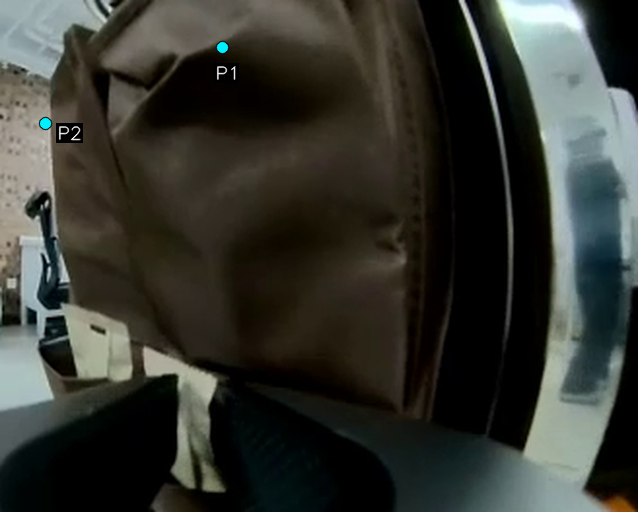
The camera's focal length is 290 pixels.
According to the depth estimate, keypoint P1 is 2.6 inches from the camera.
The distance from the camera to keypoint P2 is 66.5 inches.
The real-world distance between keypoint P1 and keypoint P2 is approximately 120.7 inches.
